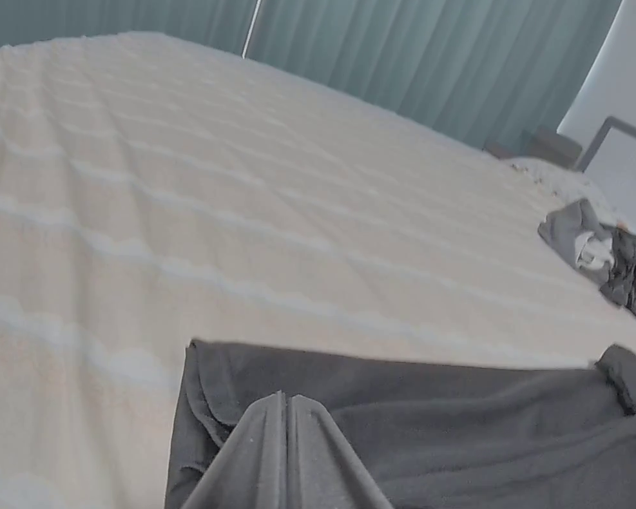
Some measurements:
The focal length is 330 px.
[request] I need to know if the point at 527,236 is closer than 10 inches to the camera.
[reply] no
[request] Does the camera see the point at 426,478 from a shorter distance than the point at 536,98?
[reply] yes
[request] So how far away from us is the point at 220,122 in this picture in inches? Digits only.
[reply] 17.4
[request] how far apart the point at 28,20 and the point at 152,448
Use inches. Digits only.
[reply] 83.6
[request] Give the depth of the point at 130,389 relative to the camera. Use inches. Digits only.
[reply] 5.4
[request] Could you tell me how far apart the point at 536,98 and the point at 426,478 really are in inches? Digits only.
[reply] 81.2
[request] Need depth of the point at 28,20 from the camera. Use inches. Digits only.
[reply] 42.8
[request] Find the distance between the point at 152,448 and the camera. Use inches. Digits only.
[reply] 4.8
